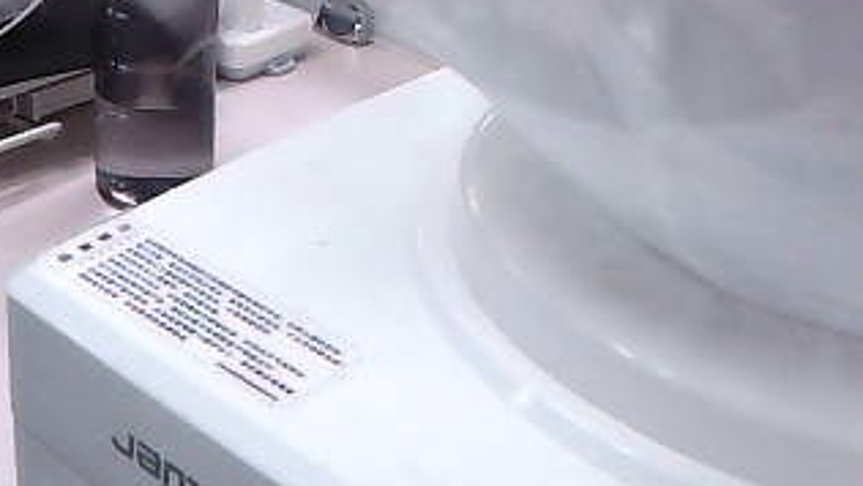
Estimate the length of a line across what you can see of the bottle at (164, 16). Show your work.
True span ≈ 6.8 cm
Edge pixels: (94, 16), (219, 16)
Span in pixels = 219 - 94 = 125 px
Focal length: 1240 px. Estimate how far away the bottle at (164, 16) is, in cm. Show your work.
Distance from the camera = focal length × true span / span in pixels = 1240 × 6.8 / 125 = 67.5 cm
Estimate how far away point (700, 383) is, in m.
0.26
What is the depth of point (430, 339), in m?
0.29
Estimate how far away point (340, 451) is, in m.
0.26
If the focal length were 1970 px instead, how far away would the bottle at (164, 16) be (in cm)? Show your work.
Distance from the camera = focal length × true span / span in pixels = 1970 × 6.8 / 125 = 107.2 cm
